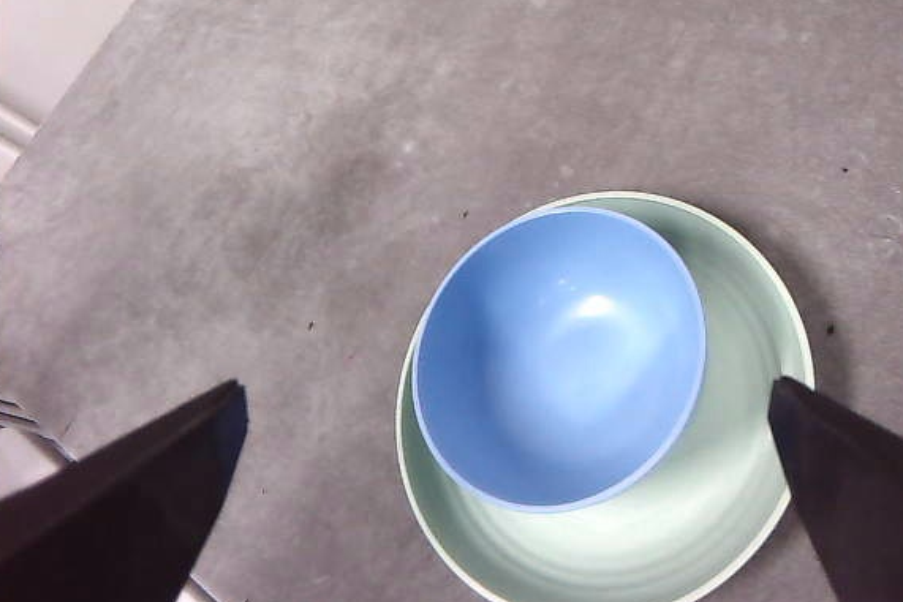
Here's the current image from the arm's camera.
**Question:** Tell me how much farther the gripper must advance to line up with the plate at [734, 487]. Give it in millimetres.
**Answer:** 140 millimetres

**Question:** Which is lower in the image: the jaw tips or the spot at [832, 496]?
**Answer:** The spot at [832, 496]

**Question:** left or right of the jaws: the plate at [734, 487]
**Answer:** Right

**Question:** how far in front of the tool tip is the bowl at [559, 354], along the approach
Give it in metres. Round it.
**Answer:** 0.21 metres

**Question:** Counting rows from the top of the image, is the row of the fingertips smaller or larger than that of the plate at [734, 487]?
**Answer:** Smaller

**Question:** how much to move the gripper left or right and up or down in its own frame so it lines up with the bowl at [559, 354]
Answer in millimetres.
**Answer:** Right 26 millimetres, down 120 millimetres

